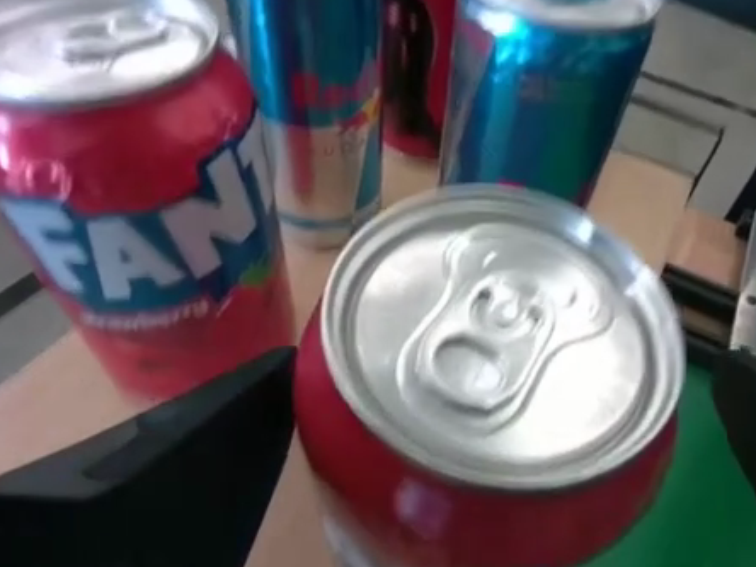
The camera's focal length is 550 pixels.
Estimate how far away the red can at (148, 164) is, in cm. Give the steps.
True size ≈ 6.0 cm
Endpoints: (11, 228), (260, 113)
Size in pixels = √((260 - 11)² + (228 - 113)²) = 274 px
Depth = focal length × true size / size in pixels = 550 × 6.0 / 274 = 12.0 cm
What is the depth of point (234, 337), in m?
0.163
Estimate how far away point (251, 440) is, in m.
0.085
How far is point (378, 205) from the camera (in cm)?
25.6
